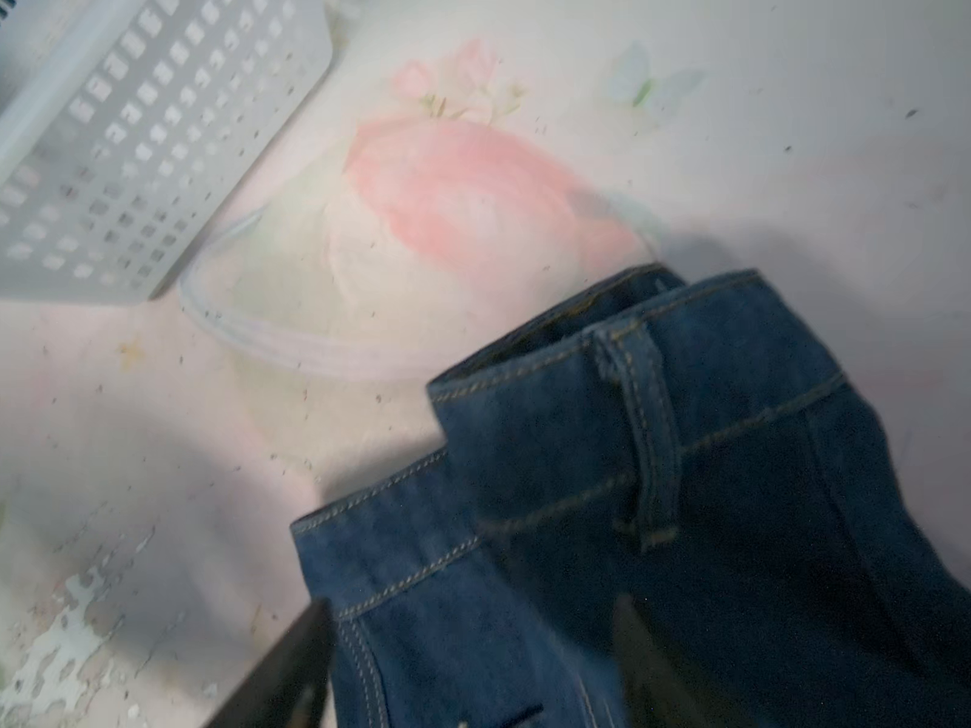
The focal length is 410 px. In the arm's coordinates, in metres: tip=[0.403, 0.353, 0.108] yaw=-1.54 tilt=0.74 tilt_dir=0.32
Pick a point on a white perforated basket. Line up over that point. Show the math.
White perforated basket: at (67, 142)
Going straight down, the gripper lands at: (515, 551)
Error right in the picture ~ -0.162 m
Error up in the picture ~ 0.153 m
Picture right, in the arm's axes = (cos(yaw), sin(yaw)) = (cos(-1.54), sin(-1.54)) = (0.031, -1.000)
Picture up, in the arm's axes = (-sin(yaw), cos(yaw)) = (1.000, 0.031)
Move = error right * picture right + error up * picture up = -0.162 * (0.031, -1.000) + 0.153 * (1.000, 0.031) = (0.148, 0.167) m
Goal = tip + move = (0.403, 0.353) + (0.148, 0.167) = (0.551, 0.520) m
Distance to move = sqrt(0.148**2 + 0.167**2) = 0.223 m
Lined up to begin with (within 0.02 m)? 0.223 >= 0.02, so no
